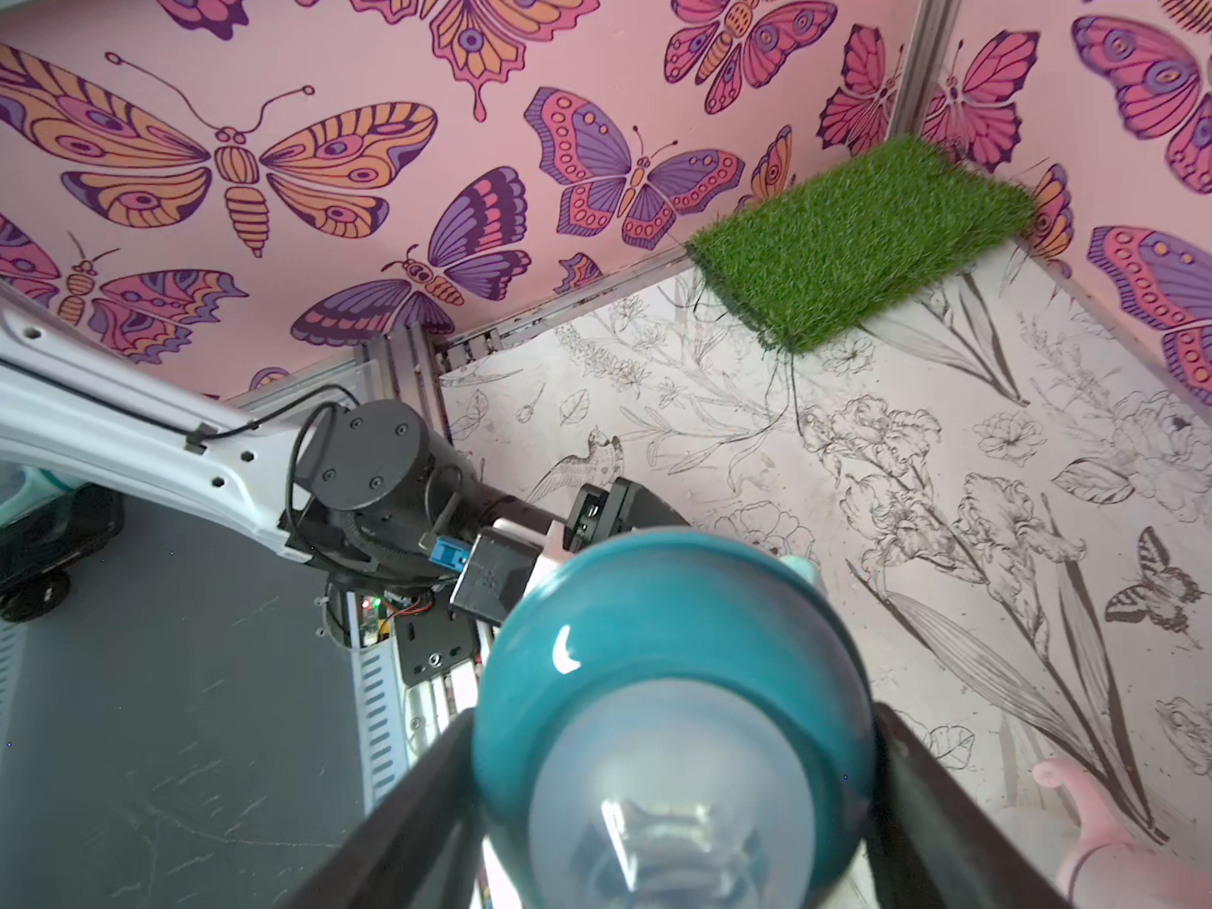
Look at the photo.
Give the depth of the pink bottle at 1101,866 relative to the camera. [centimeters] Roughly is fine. approximately 26 centimeters
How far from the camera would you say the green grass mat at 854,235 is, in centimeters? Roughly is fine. approximately 60 centimeters
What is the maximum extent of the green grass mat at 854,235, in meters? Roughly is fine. approximately 0.34 meters
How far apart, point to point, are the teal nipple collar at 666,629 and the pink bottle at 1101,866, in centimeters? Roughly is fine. approximately 33 centimeters
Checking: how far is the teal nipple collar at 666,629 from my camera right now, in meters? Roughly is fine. approximately 0.07 meters
